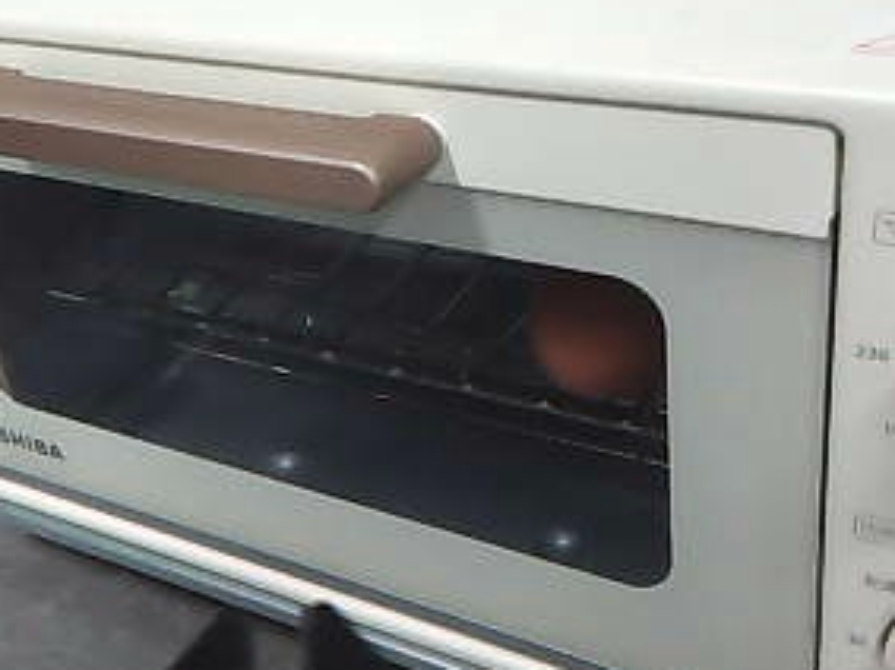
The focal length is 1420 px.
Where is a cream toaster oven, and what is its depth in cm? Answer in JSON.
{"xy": [640, 248], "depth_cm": 29.0}
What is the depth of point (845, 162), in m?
0.254
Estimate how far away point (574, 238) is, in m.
0.298
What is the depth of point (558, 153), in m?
0.286
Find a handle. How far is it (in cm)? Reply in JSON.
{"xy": [346, 162], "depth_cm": 28.7}
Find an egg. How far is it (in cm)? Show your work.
Position in the image: (599, 330)
Endpoints: (532, 336), (662, 336)
Span in the image = 662 - 532 = 130 px
Real span ≈ 3.0 cm
Distance from the camera = focal length * real span / span in the image = 1420 * 3.0 / 130 = 32.8 cm
